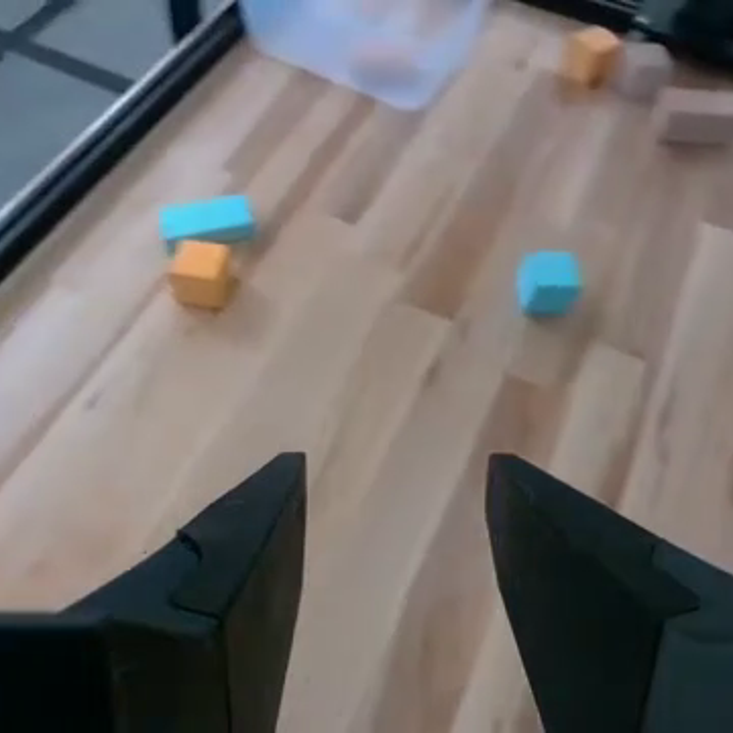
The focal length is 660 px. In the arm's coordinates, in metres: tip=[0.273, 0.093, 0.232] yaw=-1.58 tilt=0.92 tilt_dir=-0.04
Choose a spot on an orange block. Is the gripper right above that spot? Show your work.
Orange block: at (200, 265)
Where the gripper would land: (355, 688)
Offset right in the picture: about -0.095 m
Offset up in the picture: about 0.235 m
Picture right, in the arm's axes = (cos(yaw), sin(yaw)) = (cos(-1.58), sin(-1.58)) = (-0.009, -1.000)
Picture up, in the arm's axes = (-sin(yaw), cos(yaw)) = (1.000, -0.009)
Move = offset right * picture right + offset up * picture up = -0.095 * (-0.009, -1.000) + 0.235 * (1.000, -0.009) = (0.236, 0.093) m
New position = tip + move = (0.273, 0.093) + (0.236, 0.093) = (0.509, 0.186) m
Length of the move = sqrt(0.236^2 + 0.093^2) = 0.254 m
Lined up (within 0.02 m)? 0.254 >= 0.02, so no
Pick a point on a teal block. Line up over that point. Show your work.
Teal block: at (548, 282)
Where the gripper would land: (355, 688)
Offset right in the picture: about 0.124 m
Offset up in the picture: about 0.228 m
Picture right, in the arm's axes = (cos(yaw), sin(yaw)) = (cos(-1.58), sin(-1.58)) = (-0.009, -1.000)
Picture up, in the arm's axes = (-sin(yaw), cos(yaw)) = (1.000, -0.009)
Move = offset right * picture right + offset up * picture up = 0.124 * (-0.009, -1.000) + 0.228 * (1.000, -0.009) = (0.227, -0.126) m
New position = tip + move = (0.273, 0.093) + (0.227, -0.126) = (0.500, -0.033) m
Length of the move = sqrt(0.227^2 + (-0.126)^2) = 0.260 m
Lined up before moving (within 0.02 m)? 0.260 >= 0.02, so no
